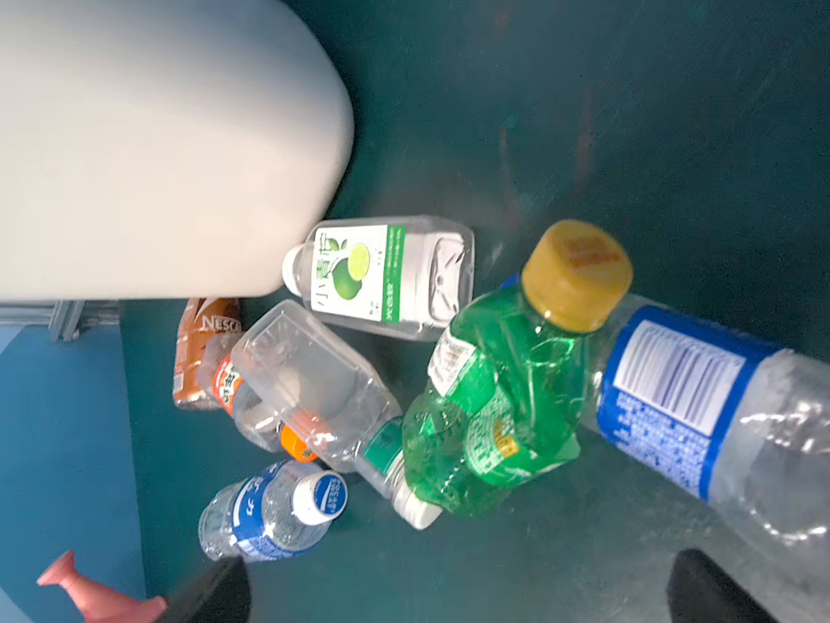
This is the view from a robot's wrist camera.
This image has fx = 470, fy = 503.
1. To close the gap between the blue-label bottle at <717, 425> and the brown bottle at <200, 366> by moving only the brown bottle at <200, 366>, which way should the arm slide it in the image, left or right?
Right
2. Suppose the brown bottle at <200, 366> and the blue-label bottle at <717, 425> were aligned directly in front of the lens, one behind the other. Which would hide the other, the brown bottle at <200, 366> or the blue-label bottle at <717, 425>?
The blue-label bottle
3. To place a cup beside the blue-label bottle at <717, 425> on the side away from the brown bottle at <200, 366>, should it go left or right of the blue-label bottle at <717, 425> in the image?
Right
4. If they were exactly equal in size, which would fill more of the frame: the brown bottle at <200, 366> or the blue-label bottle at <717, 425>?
The blue-label bottle
